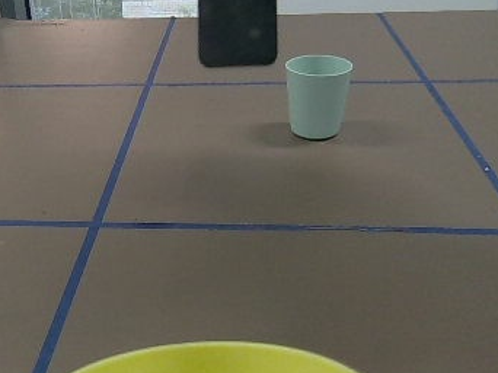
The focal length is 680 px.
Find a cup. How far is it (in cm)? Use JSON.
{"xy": [319, 77], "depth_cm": 76.5}
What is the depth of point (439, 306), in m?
0.525
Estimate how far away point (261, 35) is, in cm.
18.8
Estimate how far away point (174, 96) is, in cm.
95.3
